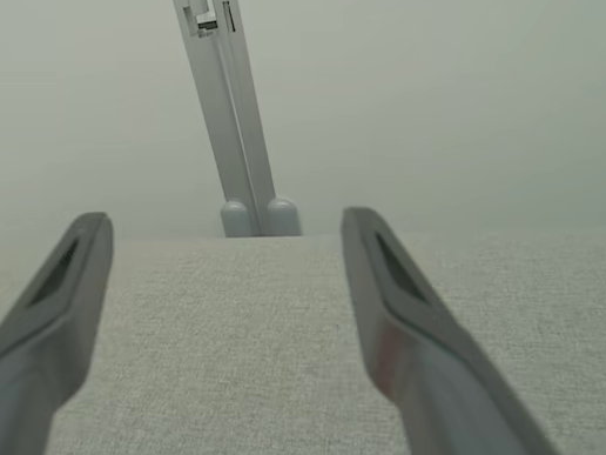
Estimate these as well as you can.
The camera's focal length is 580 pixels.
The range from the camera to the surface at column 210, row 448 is 29.2 cm.
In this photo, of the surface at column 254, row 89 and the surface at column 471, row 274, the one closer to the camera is the surface at column 471, row 274.
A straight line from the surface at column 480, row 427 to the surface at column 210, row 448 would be 24.2 cm long.
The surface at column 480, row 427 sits 7.6 cm from the camera.
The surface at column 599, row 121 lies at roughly 65.0 cm from the camera.
